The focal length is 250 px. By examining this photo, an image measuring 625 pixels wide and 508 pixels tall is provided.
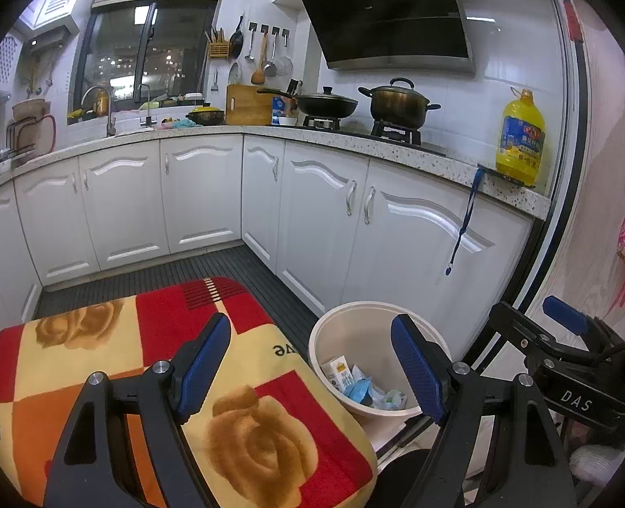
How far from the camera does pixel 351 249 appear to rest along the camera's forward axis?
76.6 cm

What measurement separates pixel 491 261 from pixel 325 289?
0.609m

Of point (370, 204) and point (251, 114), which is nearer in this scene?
point (370, 204)

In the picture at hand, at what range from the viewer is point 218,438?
18.0cm

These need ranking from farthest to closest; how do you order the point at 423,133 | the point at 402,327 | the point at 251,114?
the point at 251,114, the point at 423,133, the point at 402,327

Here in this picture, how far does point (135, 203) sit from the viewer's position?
3.385 ft

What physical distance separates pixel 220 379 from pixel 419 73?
136.6 cm

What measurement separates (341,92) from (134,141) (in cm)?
122.1

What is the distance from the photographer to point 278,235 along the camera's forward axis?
3.716 feet

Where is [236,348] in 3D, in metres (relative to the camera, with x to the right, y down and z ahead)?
(-0.096, 0.119, 0.289)

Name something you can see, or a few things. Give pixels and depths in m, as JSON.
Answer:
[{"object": "blanket", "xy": [111, 355], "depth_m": 0.226}]

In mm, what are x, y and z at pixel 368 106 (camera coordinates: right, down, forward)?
(317, -826, 1198)

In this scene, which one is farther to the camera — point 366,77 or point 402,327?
point 366,77

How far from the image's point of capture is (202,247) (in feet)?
4.588

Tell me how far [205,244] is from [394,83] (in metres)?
1.310

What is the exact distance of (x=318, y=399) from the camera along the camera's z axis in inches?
9.53

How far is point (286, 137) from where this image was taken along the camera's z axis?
0.873m

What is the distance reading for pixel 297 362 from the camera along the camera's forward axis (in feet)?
0.938
